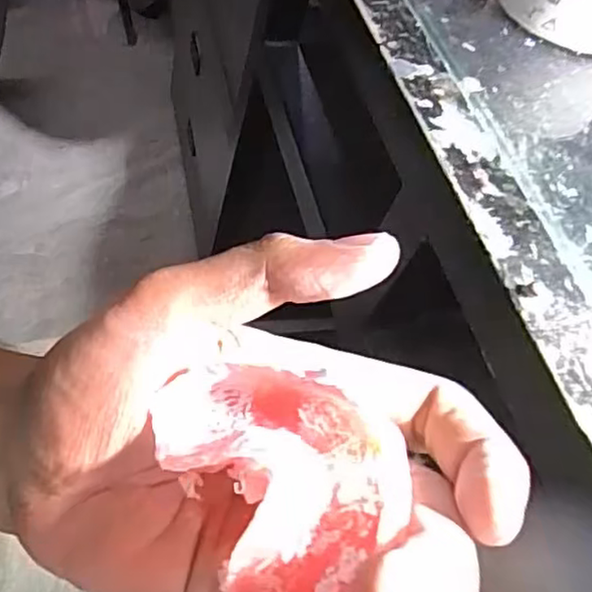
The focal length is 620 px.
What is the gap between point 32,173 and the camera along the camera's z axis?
47.32 inches

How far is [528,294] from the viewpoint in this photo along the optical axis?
0.899ft

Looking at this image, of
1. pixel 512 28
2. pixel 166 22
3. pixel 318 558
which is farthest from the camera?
pixel 166 22

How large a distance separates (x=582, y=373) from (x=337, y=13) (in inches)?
16.80

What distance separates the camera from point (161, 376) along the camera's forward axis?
169 mm

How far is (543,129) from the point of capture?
0.332 meters

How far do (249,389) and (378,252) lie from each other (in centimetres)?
5.1

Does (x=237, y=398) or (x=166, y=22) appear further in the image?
(x=166, y=22)

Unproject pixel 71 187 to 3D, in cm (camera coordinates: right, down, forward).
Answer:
(-46.9, -22.5, 121.3)

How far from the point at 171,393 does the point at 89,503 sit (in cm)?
4.5

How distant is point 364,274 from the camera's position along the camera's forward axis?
0.554 feet

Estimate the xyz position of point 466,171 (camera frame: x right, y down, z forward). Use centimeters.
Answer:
(7.5, -6.0, 30.6)

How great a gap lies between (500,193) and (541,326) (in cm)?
6.7

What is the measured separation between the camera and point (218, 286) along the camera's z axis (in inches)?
6.76

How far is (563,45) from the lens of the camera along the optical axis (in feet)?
1.206

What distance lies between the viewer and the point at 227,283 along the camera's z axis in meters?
0.172

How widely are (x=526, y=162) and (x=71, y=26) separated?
1.664 m

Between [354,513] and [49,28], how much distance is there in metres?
1.838

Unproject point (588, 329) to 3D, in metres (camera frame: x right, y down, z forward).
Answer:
(0.106, 0.009, 0.273)

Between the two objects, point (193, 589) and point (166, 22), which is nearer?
point (193, 589)

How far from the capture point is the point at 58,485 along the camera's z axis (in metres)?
0.181

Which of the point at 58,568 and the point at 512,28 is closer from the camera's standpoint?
the point at 58,568

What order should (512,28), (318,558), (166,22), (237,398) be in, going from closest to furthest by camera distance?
1. (318,558)
2. (237,398)
3. (512,28)
4. (166,22)
